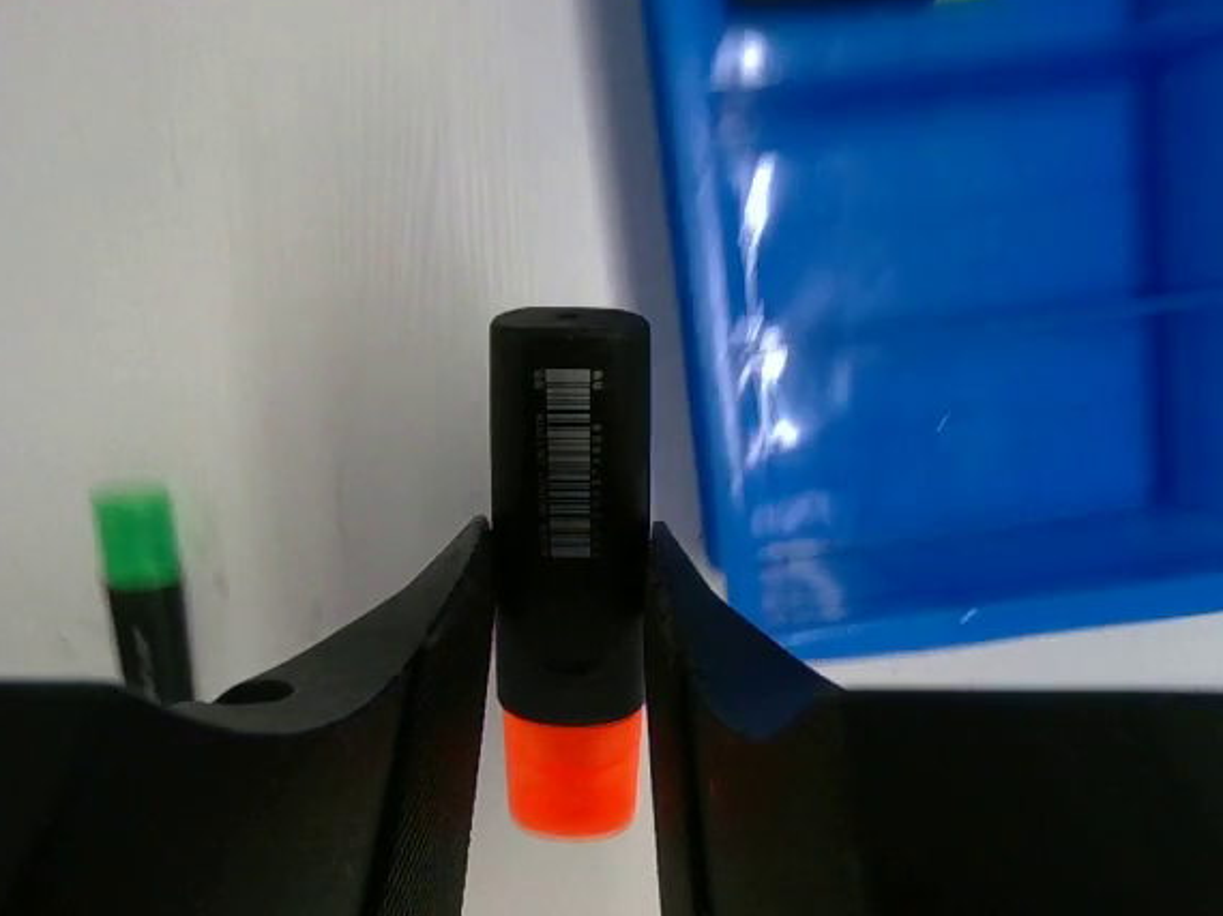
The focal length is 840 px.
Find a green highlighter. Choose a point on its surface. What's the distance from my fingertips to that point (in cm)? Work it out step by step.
Where the fingertips would meet: pixel (572, 542), depth ≈ 14.9 cm
Green highlighter: pixel (138, 533), depth ≈ 31.2 cm
Forward = object depth − fingertip depth = 31.2 − 14.9 = 16.3 cm
Right of the fingertips ≈ -17.0 cm
Down from the fingertips ≈ 1.5 cm
Distance = √(forward² + right² + down²) = √(16.3² + (-17.0)² + 1.5²) = 23.6 cm
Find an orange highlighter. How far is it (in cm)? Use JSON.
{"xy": [571, 365], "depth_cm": 12.9}
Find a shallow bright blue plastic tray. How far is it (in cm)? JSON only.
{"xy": [985, 230], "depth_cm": 31.2}
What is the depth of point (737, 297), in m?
0.315
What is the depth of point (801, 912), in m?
0.048
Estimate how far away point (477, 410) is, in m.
0.324
